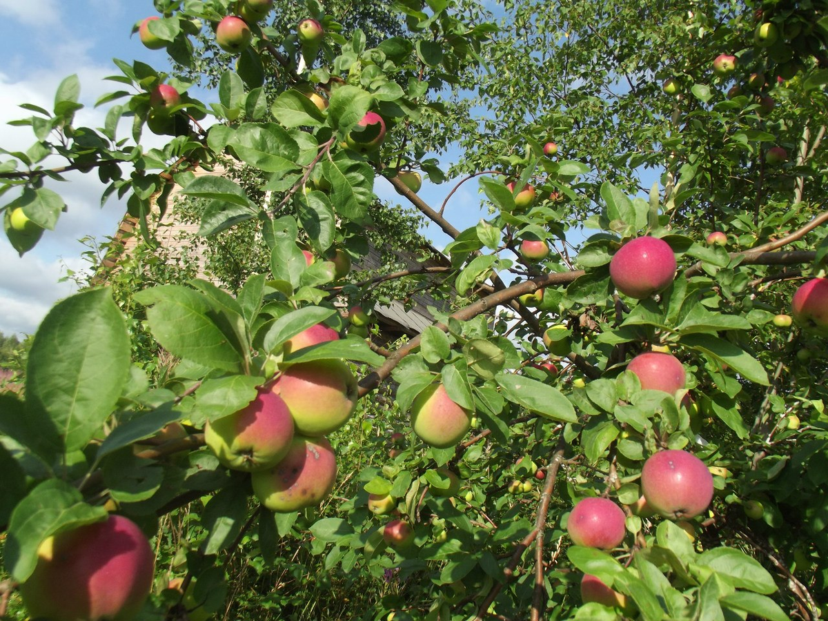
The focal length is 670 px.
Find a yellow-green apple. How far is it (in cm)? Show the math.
Location: (252, 434)
Opposite edges: (215, 454), (290, 414)
Span in pixels = √((290 − 215)² + (454 − 414)²) = 85 px
Physical span ≈ 5.6 cm
Depth = focal length × physical span / span in pixels = 670 × 5.6 / 85 = 44.1 cm
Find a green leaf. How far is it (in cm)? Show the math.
Location: (79, 366)
Opposite edges: (63, 448), (92, 290)
Span in pixels = √((92 − 63)² + (448 − 290)²) = 161 px
Physical span ≈ 9.1 cm
Depth = focal length × physical span / span in pixels = 670 × 9.1 / 161 = 37.9 cm
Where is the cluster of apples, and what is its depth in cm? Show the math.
Location: (290, 428)
Opposite edges: (257, 496), (335, 332)
Span in pixels = √((335 − 257)² + (496 − 332)²) = 182 px
Physical span ≈ 13.1 cm
Depth = focal length × physical span / span in pixels = 670 × 13.1 / 182 = 48.2 cm
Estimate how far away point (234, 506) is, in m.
0.495
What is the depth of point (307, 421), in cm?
48.7
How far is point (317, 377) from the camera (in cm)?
49.2
